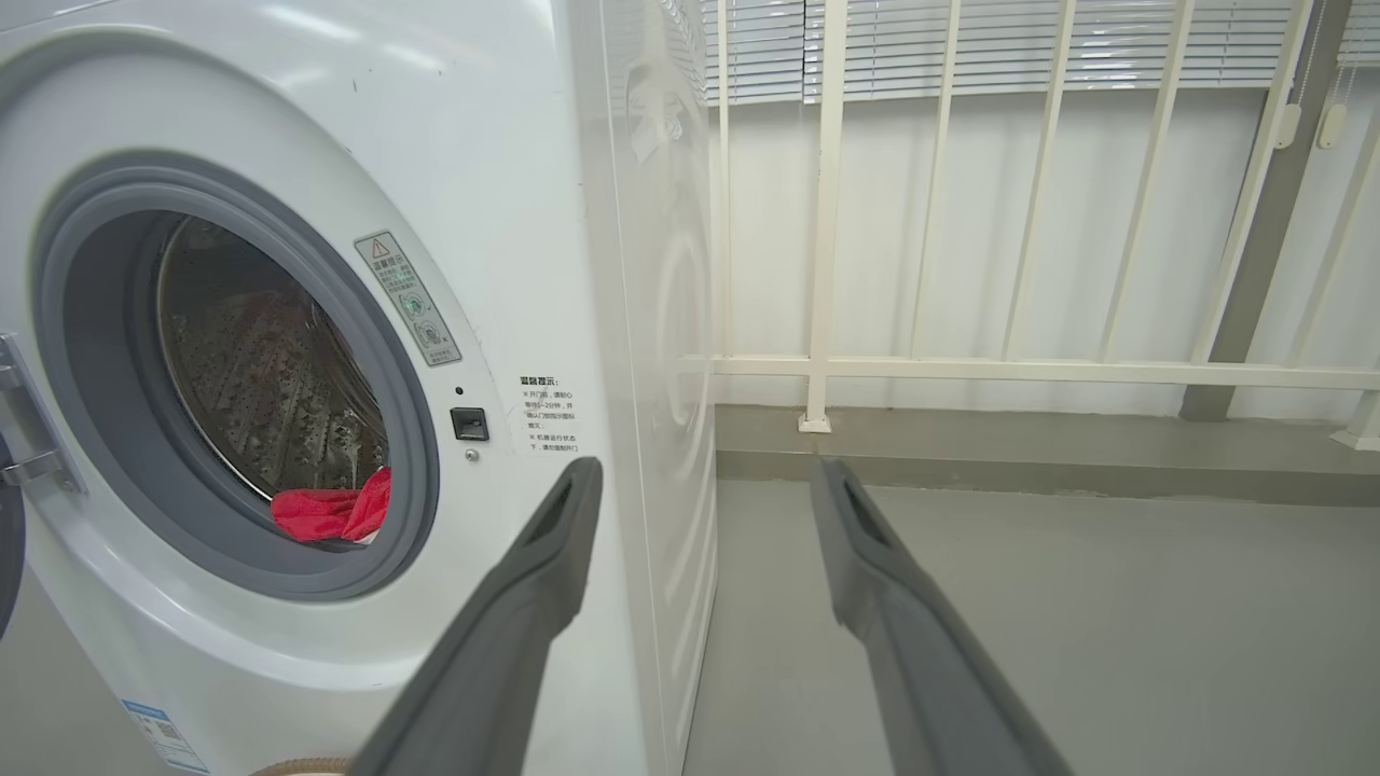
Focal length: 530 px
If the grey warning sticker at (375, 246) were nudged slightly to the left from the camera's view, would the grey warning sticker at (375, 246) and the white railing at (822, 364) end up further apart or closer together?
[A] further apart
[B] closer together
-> A
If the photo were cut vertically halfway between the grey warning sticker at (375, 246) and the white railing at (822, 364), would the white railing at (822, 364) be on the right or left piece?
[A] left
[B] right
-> B
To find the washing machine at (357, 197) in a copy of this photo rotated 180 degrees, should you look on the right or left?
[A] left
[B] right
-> B
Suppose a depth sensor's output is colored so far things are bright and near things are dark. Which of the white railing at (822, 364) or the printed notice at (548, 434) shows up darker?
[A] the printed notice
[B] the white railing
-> A
